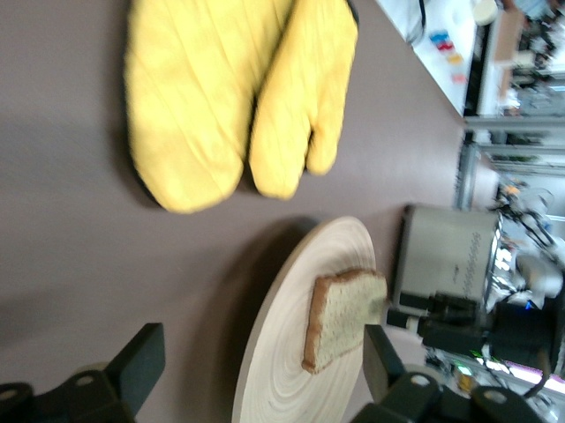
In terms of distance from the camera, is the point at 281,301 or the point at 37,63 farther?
the point at 281,301

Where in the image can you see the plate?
(300, 371)

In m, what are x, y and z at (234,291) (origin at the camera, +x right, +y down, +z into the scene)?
(-0.043, 0.064, 0.290)

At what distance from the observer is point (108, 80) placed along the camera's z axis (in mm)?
177

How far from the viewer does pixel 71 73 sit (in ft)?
0.53

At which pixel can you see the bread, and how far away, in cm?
(345,316), 39.8 cm

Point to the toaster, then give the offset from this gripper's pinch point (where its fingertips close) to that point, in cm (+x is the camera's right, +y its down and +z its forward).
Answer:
(445, 263), offset (31.4, 3.0, 48.2)

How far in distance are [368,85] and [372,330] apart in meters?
0.40

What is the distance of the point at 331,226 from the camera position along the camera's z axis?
0.33m

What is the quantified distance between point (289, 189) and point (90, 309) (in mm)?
172

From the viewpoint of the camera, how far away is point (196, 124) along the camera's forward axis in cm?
20.7

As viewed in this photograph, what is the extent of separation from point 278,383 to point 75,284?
0.23 metres

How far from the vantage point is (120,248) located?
19.7cm

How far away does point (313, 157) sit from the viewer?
33.7 cm

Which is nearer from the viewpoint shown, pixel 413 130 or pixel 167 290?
pixel 167 290

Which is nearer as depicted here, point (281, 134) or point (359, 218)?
point (281, 134)

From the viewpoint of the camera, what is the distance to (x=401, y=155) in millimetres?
645

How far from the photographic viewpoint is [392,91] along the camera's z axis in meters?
0.55

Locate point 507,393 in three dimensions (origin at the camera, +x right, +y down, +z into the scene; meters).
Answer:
(0.062, 0.050, 0.095)

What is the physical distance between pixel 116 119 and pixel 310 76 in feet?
0.52
